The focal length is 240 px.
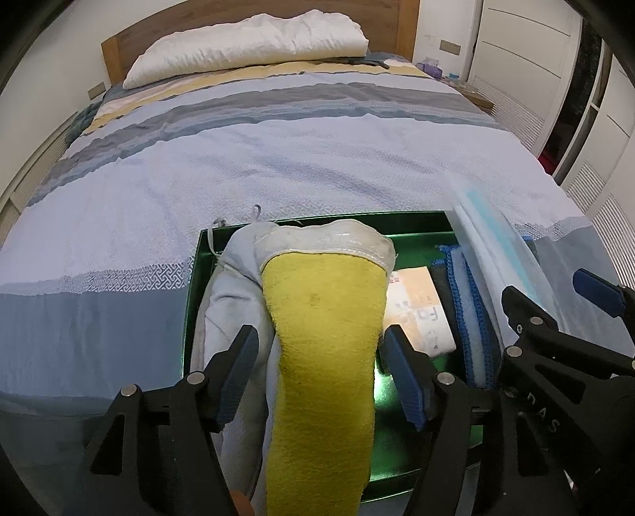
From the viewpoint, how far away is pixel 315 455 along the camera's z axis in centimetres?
8.5

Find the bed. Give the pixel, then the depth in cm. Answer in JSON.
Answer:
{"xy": [278, 159], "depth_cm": 32.5}

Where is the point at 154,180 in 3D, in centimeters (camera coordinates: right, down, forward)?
(-24.7, -13.0, 29.5)

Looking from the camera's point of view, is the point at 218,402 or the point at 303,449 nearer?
the point at 218,402

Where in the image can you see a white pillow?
[246,44]

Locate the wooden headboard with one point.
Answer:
[115, 52]

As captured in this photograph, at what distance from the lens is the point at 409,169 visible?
0.326 m

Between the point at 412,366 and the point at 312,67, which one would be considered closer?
the point at 412,366

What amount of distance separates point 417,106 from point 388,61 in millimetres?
562

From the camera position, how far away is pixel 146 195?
27.7cm

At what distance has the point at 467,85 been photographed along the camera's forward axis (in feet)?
3.229

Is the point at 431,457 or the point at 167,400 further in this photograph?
the point at 167,400

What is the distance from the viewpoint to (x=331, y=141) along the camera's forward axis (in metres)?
0.361

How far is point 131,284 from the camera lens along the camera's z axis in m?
0.201

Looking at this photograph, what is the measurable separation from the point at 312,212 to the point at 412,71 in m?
0.937

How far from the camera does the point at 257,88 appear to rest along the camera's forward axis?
53.2cm

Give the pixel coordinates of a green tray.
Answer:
[191,294]

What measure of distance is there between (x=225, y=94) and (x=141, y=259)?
0.560 meters

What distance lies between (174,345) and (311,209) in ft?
0.654

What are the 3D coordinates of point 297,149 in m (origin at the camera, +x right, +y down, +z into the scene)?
(-0.031, -0.177, 0.341)

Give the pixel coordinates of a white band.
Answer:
[325,240]

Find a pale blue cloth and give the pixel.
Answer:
(230,294)

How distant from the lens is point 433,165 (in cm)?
33.6
